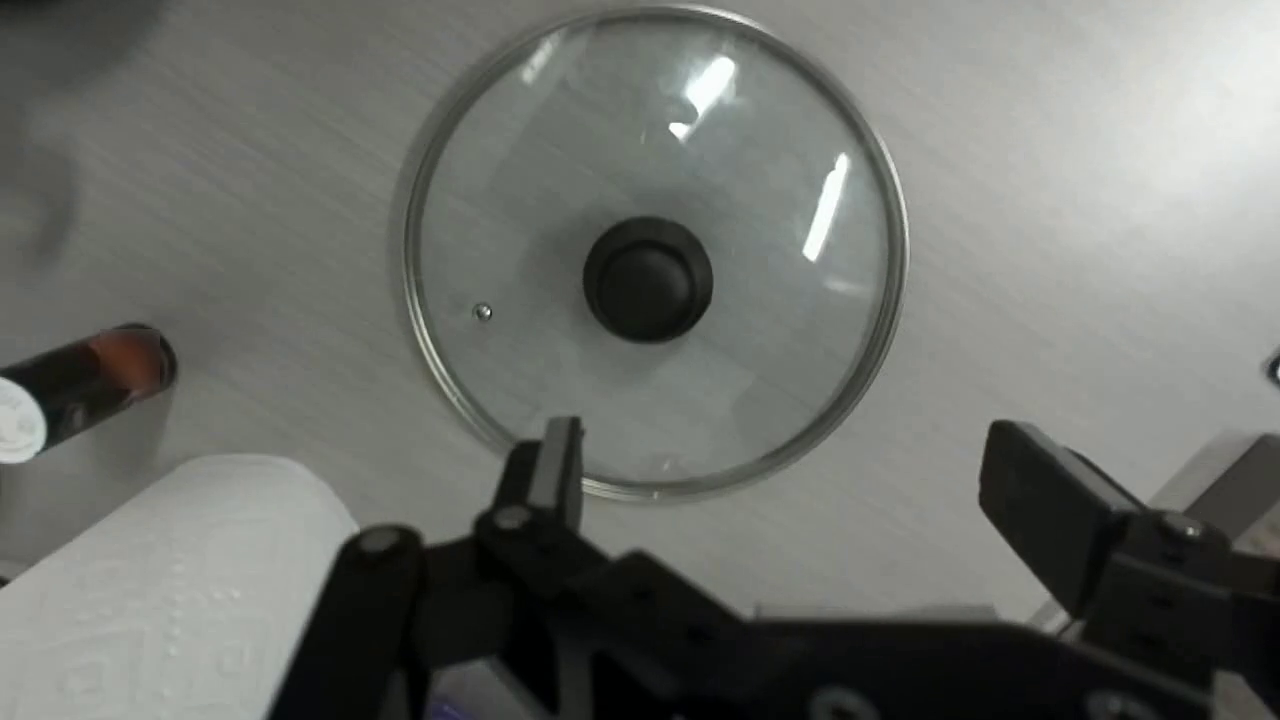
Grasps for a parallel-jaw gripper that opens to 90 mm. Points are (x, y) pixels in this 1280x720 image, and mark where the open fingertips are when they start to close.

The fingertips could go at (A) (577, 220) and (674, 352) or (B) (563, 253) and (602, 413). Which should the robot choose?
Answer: A

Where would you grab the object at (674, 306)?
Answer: [[567, 249], [731, 301]]

